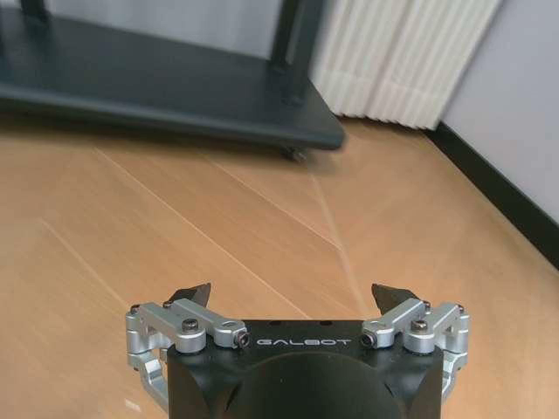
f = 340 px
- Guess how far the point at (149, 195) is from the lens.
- I'd estimate 45.2 cm.
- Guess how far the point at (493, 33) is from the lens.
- I'd estimate 73.4 cm.
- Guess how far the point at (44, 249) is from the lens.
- I'd estimate 34.4 cm.
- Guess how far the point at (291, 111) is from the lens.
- I'd estimate 57.3 cm.
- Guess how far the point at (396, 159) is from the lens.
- I'd estimate 73.2 cm.
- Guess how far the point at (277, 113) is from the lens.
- I'd estimate 55.3 cm.
